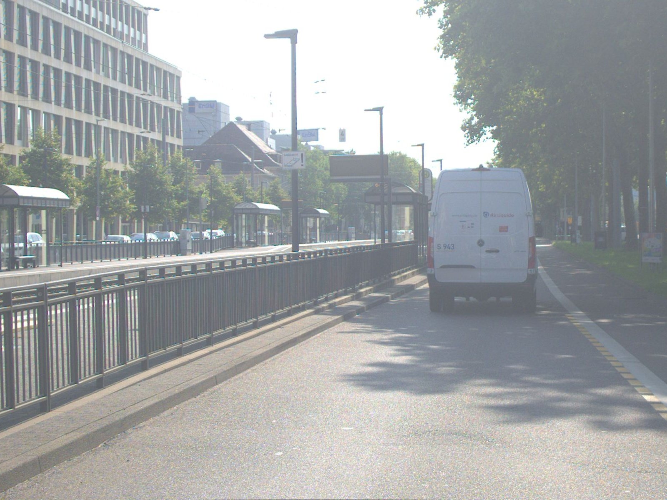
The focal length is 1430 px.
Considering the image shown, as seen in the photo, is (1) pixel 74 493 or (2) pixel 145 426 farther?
(2) pixel 145 426

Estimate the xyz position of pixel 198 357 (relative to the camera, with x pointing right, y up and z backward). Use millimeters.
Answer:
(-1401, -1112, -14836)

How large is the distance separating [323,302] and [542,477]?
639 inches

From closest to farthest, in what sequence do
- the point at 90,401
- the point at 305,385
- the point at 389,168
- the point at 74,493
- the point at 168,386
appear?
the point at 74,493, the point at 90,401, the point at 168,386, the point at 305,385, the point at 389,168

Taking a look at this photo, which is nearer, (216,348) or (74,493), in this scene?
(74,493)

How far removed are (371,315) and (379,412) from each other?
13306 millimetres

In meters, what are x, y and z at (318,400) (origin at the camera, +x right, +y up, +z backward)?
(-0.13, -1.32, -12.62)

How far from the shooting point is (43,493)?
807 cm

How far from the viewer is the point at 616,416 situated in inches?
466

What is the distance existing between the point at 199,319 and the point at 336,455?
18.9ft

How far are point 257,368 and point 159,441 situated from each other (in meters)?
5.02

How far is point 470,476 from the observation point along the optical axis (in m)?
8.96

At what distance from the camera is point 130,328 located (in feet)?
41.5

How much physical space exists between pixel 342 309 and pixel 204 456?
15.3 meters

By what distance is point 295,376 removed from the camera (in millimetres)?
14611

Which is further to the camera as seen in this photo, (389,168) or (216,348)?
(389,168)

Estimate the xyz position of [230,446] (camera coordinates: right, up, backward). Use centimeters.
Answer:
(-72, -136, -994)

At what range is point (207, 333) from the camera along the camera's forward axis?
15.4 meters

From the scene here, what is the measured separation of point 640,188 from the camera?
75930 mm

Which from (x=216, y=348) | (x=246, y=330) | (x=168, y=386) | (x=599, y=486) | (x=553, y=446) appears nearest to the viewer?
(x=599, y=486)

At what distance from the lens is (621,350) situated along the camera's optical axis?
1847cm

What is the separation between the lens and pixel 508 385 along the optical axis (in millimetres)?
14172

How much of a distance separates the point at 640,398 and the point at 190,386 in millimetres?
4174
